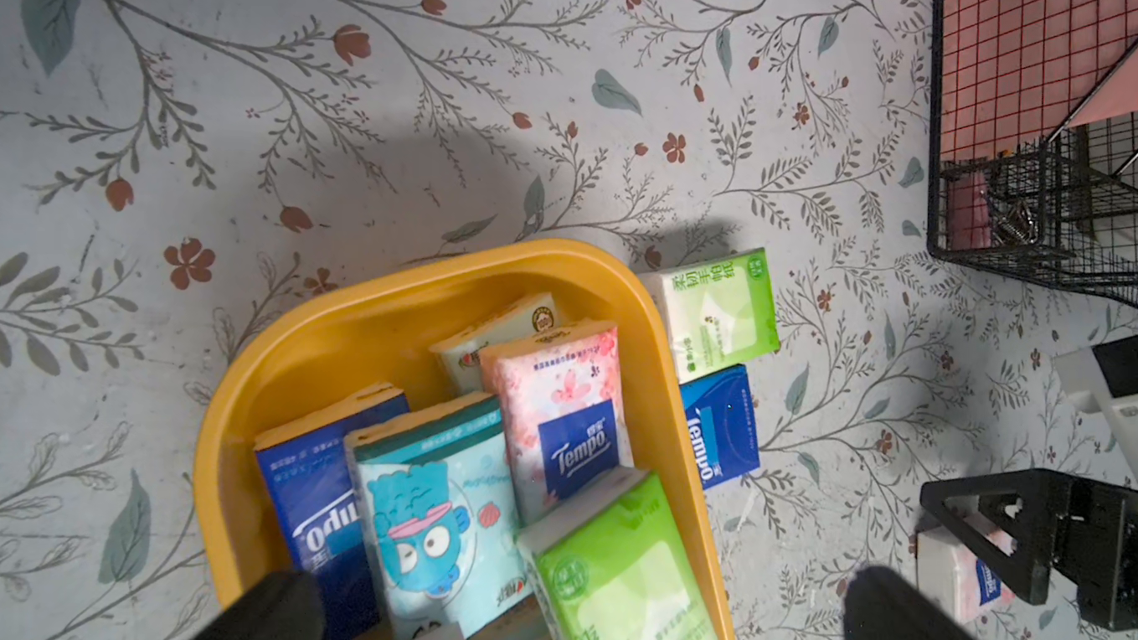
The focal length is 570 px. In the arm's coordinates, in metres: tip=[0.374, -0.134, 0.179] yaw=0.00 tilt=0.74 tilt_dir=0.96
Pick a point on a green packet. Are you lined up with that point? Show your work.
Green packet: at (603, 552)
Where the gripper would land, going straight down: (429, 477)
Error right in the image ~ 0.051 m
Error up in the image ~ -0.023 m
Image right, in the arm's axes = (cos(yaw), sin(yaw)) = (cos(0.00), sin(0.00)) = (1.000, 0.000)
Image up, in the arm's axes = (-sin(yaw), cos(yaw)) = (0.000, 1.000)
Move = error right * image right + error up * image up = 0.051 * (1.000, 0.000) + (-0.023) * (0.000, 1.000) = (0.051, -0.023) m
Goal = tip + move = (0.374, -0.134) + (0.051, -0.023) = (0.425, -0.157) m
Length of the move = sqrt(0.051**2 + (-0.023)**2) = 0.056 m
Lined up (within 0.02 m)? 0.056 >= 0.02, so no
